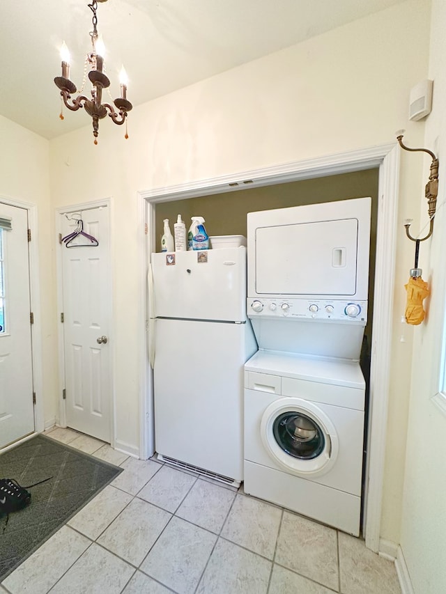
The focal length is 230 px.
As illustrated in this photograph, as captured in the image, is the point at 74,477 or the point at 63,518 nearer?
the point at 63,518

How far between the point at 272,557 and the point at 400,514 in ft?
2.38

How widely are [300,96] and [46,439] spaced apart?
340 centimetres

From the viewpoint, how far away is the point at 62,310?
2.33 metres

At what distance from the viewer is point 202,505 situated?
5.04 feet

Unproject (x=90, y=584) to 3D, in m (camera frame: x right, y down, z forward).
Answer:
(-0.64, 1.39, 1.12)

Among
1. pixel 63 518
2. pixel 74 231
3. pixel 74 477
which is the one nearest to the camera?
pixel 63 518

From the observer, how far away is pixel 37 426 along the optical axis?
227 cm

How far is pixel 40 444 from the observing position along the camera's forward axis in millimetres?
2123

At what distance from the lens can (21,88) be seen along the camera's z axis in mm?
1704

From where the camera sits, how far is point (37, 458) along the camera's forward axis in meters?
1.96

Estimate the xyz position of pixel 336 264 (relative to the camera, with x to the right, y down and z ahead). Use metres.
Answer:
(0.65, -0.18, 1.35)

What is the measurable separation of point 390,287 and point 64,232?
8.86 feet

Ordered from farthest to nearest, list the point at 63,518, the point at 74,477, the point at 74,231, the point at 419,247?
the point at 74,231
the point at 74,477
the point at 63,518
the point at 419,247

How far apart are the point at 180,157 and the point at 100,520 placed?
2461mm

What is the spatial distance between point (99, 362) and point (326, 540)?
2.07 metres

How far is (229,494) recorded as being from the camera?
63.9 inches

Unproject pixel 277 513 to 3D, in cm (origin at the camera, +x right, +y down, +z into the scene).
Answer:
(34, 138, 148)

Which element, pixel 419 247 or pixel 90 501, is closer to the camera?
pixel 419 247

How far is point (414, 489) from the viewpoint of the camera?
109cm

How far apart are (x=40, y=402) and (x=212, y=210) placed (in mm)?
2516

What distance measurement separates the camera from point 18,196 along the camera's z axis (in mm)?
2096

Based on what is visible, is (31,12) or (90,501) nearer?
(31,12)
